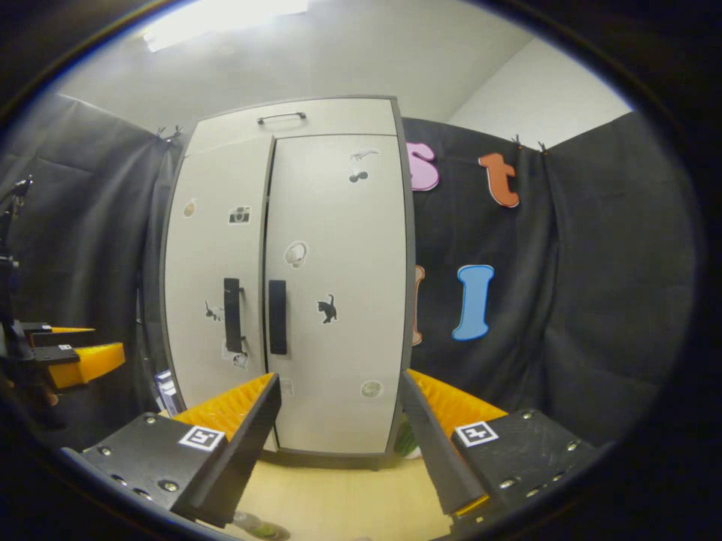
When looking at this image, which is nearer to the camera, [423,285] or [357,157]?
[357,157]

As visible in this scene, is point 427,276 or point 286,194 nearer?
point 286,194

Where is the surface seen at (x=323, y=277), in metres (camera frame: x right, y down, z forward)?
(-0.065, 0.014, 0.418)

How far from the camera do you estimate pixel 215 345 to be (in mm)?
383

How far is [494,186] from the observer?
822 millimetres

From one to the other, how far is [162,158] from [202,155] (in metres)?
0.572

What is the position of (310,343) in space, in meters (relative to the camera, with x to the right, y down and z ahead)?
(-0.090, 0.150, 0.409)

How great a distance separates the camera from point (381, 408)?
408 millimetres

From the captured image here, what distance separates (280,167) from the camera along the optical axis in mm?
427

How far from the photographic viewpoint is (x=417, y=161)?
800 mm

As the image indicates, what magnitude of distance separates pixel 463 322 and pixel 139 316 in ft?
3.850

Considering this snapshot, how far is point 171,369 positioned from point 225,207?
42.1 centimetres

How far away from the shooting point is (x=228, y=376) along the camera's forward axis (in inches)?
14.89

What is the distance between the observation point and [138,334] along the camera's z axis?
541mm

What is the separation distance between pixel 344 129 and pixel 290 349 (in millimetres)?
527

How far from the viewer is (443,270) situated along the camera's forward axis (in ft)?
2.659

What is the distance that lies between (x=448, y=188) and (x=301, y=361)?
796 mm

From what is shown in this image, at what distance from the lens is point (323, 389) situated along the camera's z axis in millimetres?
405

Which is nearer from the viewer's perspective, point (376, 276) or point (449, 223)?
point (376, 276)

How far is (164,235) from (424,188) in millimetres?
808

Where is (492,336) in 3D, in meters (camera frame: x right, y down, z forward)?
(0.531, 0.290, 0.832)
